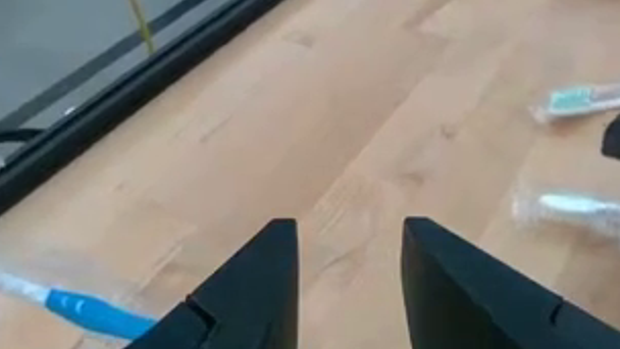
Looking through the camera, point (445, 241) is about 10 centimeters away.
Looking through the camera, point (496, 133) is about 45 centimeters away.
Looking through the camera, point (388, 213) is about 40 centimeters away.
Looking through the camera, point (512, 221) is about 39 centimeters away.
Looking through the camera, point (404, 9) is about 57 centimeters away.
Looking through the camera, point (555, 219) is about 39 centimeters away.
